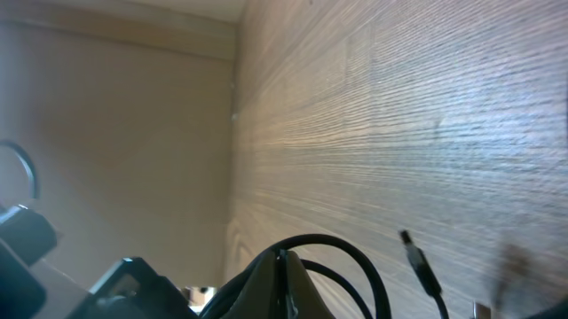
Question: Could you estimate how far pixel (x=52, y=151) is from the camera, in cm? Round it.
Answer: 73

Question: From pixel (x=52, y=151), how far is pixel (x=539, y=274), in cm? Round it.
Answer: 93

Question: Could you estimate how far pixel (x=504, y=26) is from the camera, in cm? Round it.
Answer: 14

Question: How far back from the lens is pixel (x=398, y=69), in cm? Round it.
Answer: 20

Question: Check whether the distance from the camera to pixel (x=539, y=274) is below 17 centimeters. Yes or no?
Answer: yes

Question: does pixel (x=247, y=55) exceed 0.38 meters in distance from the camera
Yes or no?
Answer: yes

